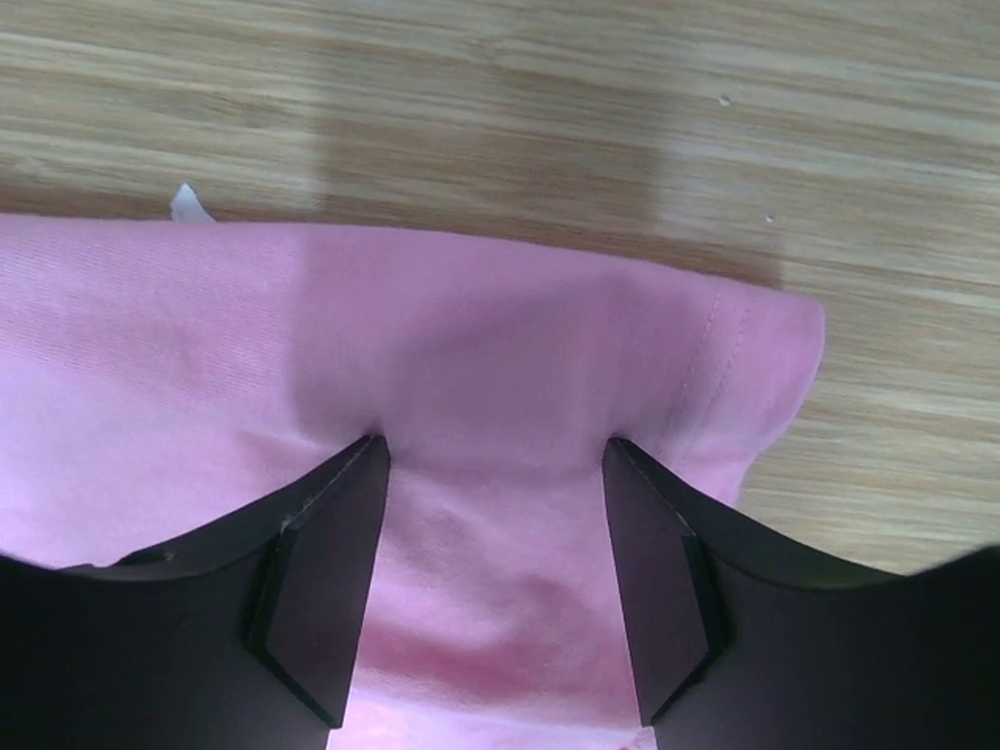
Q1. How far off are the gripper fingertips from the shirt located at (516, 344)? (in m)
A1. 0.027 m.

